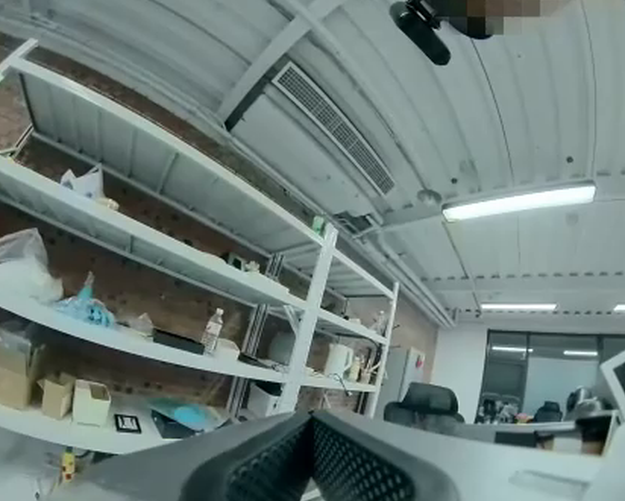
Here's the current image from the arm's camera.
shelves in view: Yes.
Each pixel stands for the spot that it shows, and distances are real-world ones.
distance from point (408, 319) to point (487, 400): 2.47 metres.
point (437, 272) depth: 3.27 metres.
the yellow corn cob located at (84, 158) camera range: No yellow corn cob in this image.
